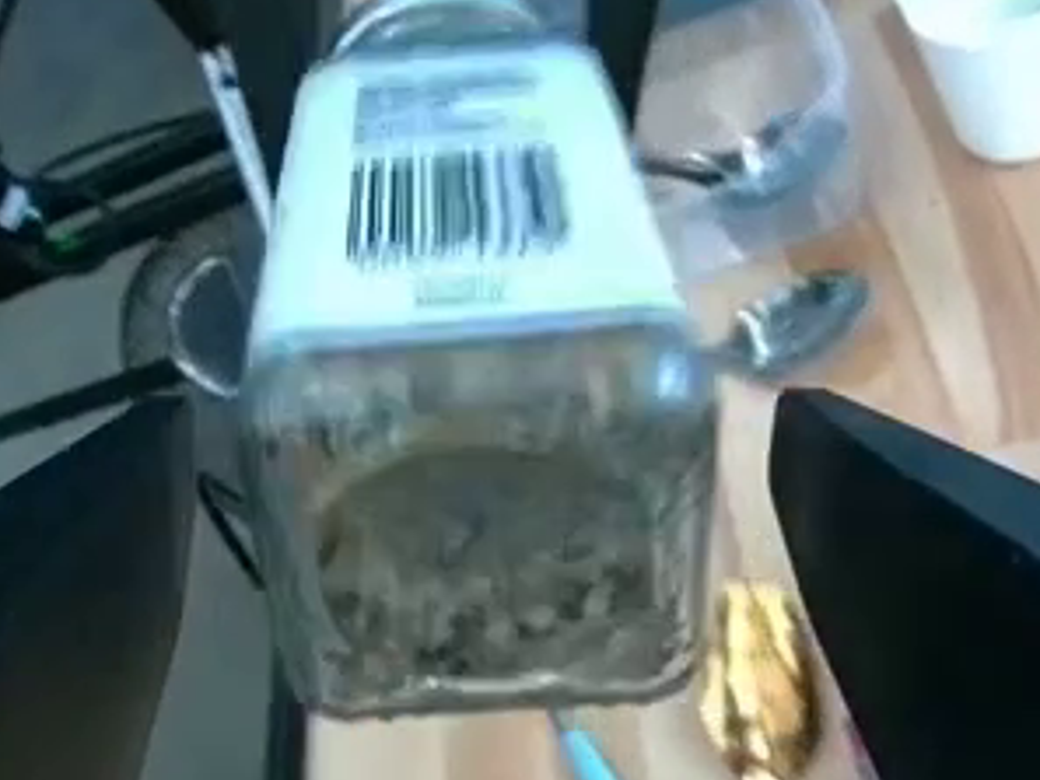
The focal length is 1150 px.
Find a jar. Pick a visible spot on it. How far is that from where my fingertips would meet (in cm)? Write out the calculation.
Where the fingertips would meet: at (509, 454), depth: about 10.9 cm
Jar: at (481, 396), depth: about 10.1 cm
Forward = object depth - fingertip depth = 10.1 - 10.9 = -0.8 cm
Right of the fingertips: about -0.3 cm
Down from the fingertips: about -0.6 cm
Distance = sqrt(forward^2 + right^2 + down^2) = sqrt((-0.8)^2 + (-0.3)^2 + (-0.6)^2) = 1.0 cm
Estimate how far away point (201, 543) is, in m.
1.644
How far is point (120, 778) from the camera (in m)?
0.087
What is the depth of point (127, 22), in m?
2.794
